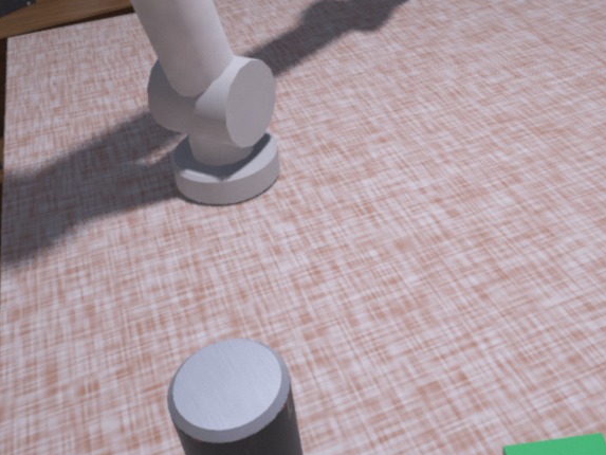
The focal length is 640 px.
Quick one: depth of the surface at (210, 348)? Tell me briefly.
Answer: Approximately 36.9 cm.
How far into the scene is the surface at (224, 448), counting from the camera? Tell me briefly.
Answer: 33.2 cm, roughly.
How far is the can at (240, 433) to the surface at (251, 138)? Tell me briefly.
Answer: Roughly 37.3 cm in a straight line.
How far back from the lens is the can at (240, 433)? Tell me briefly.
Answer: Roughly 32.9 cm.
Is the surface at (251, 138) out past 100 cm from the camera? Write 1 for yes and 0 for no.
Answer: 0
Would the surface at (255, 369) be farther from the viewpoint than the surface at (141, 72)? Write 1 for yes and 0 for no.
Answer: 0
